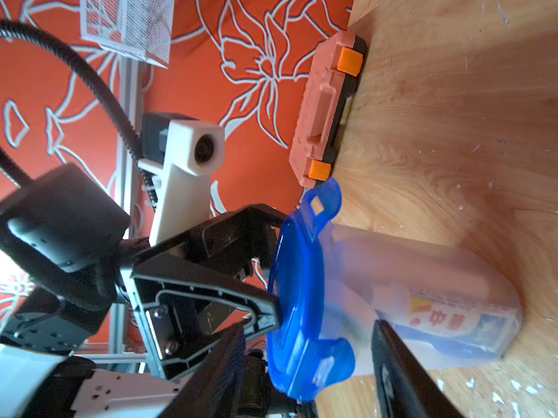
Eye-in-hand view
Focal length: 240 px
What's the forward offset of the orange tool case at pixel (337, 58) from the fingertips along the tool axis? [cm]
41.6
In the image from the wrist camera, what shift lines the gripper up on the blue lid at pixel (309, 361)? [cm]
left: 0.1 / down: 2.0
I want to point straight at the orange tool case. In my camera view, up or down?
up
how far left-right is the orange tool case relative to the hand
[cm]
right: 4.5
